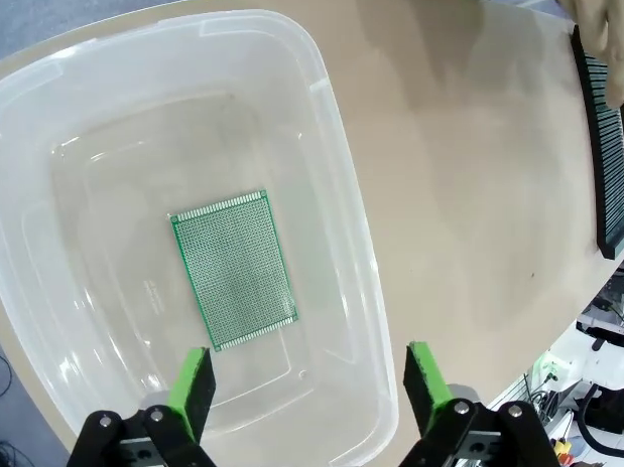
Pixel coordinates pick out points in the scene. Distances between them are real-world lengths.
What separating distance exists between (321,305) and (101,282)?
0.604 ft

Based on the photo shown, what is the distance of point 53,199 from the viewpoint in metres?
0.223

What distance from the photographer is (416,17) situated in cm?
33.5

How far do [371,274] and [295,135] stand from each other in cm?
10.5

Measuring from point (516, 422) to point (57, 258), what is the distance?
0.294m

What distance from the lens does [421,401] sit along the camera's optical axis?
0.387 ft

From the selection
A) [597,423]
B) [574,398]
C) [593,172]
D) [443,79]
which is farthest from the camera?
[574,398]

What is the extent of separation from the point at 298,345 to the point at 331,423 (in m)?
0.078

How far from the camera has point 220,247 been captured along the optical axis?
0.283m

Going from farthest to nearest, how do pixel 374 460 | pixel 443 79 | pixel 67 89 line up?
pixel 374 460 → pixel 443 79 → pixel 67 89

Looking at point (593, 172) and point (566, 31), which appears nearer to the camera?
point (566, 31)

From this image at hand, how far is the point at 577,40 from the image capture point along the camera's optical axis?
48.0cm

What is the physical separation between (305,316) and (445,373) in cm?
22.8

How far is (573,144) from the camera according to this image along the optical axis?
50.5 cm

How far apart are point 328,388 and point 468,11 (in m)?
0.470

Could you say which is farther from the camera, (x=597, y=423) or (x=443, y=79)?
(x=597, y=423)

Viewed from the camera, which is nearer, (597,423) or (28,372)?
(28,372)

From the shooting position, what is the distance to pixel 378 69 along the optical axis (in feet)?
1.058

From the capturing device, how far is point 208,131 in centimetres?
26.7

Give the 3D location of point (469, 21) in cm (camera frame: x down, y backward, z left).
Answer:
(-26.4, -36.9, -19.5)

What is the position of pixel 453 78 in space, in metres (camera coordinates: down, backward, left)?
(-0.176, -0.365, -0.159)

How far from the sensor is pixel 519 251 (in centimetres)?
45.6

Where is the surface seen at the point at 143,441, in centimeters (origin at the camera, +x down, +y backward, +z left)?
(6.1, -8.7, 5.0)
